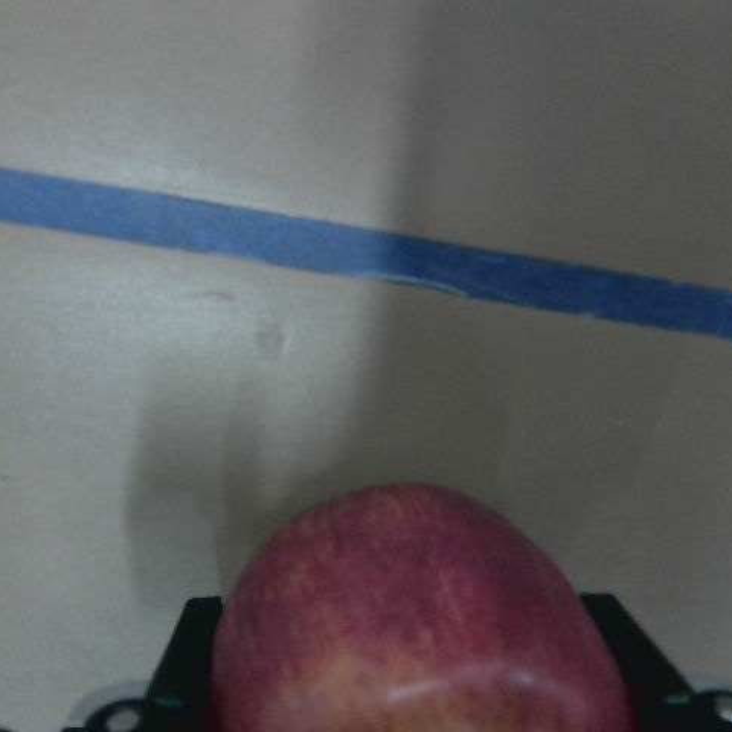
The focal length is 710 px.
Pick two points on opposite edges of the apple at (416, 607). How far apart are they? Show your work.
Actual span ≈ 6.6 cm
Edge pixels: (226, 607), (583, 607)
Apparent span = 583 - 226 = 357 px
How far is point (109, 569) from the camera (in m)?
0.152
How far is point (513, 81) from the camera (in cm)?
13.0
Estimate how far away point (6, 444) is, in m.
0.144
